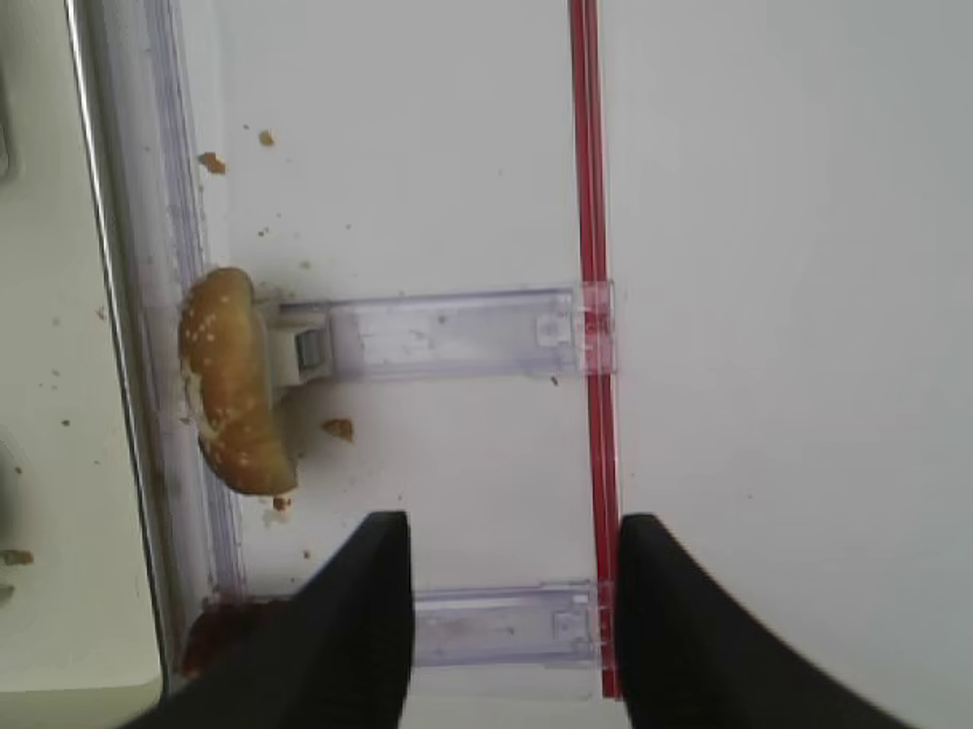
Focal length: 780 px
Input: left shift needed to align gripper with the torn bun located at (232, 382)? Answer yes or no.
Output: yes
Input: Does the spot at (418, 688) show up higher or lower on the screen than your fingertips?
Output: lower
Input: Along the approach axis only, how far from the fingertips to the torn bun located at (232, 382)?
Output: 5.1 in
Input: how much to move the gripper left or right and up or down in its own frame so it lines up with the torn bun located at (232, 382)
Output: left: 3.5 in; down: 0.9 in
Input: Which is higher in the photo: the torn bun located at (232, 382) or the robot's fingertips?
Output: the torn bun located at (232, 382)
